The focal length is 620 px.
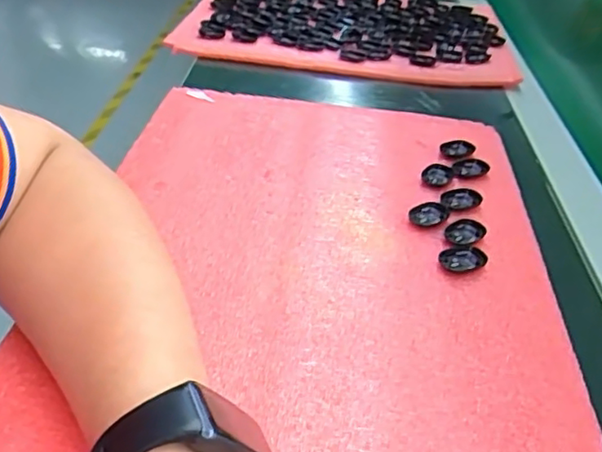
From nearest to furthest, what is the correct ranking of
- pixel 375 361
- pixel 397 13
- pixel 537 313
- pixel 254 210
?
pixel 375 361
pixel 537 313
pixel 254 210
pixel 397 13

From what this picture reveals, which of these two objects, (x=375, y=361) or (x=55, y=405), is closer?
(x=55, y=405)

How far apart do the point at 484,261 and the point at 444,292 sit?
3.8cm

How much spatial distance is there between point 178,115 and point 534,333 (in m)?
0.31

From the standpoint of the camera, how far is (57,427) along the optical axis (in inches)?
10.06

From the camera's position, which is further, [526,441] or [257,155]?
[257,155]

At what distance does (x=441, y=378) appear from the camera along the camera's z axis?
289mm

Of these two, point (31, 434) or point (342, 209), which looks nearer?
point (31, 434)

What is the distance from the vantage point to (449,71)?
623 mm

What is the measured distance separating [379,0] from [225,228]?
521mm

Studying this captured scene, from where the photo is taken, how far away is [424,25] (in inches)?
27.92

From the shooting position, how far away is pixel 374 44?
649 mm

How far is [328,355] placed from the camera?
29.7cm

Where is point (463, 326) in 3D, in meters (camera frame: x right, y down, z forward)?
(0.084, 0.052, 0.319)

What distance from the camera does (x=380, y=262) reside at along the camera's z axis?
35.9 cm

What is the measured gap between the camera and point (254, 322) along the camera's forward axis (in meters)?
0.31

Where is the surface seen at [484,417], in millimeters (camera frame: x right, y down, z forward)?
(81, 84, 273)

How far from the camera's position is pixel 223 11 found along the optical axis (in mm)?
674

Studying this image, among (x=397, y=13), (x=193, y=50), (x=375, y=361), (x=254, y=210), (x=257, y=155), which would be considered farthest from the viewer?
(x=397, y=13)

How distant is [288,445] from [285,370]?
0.131 feet

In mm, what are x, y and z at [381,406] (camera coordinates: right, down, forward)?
(35, 80, 275)

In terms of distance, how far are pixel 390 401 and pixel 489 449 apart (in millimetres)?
45

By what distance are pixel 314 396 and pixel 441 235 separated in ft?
0.49
